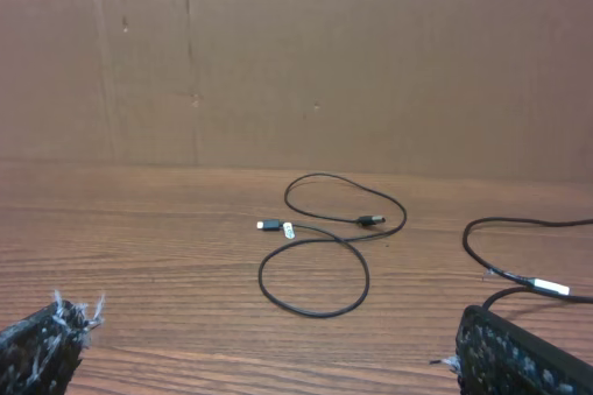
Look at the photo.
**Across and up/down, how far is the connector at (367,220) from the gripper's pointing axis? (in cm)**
right: 11.2, down: 16.6

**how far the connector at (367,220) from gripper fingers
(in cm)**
39.4

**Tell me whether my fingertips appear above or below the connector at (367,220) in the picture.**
below

